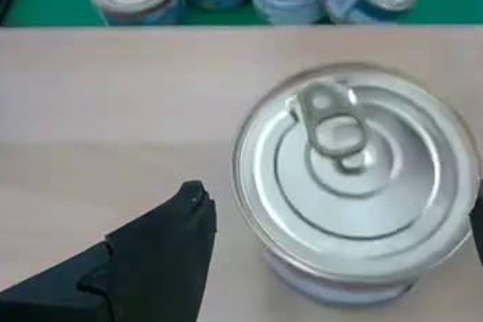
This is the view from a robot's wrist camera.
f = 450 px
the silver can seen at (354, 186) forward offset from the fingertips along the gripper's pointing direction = 4cm
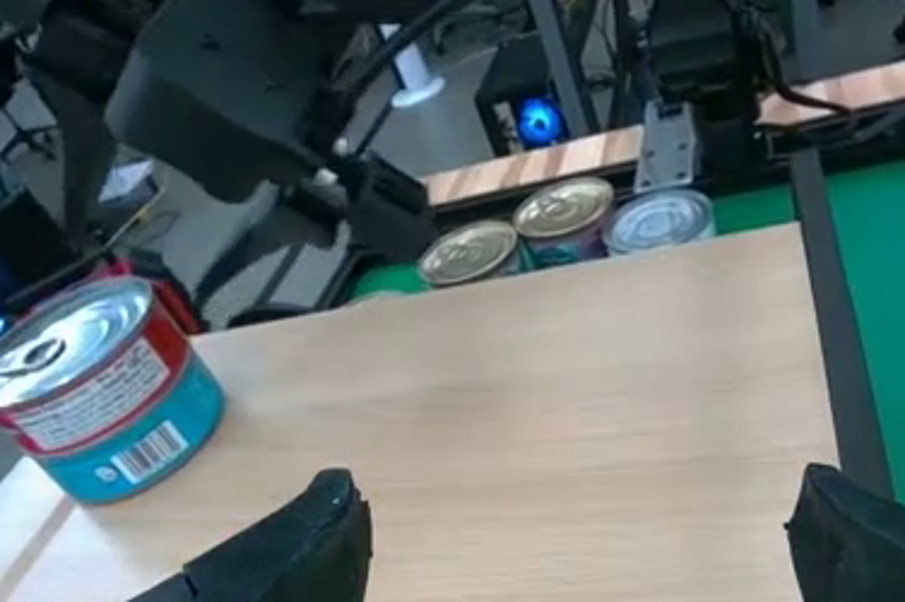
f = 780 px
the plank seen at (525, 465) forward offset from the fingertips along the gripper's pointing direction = 15cm
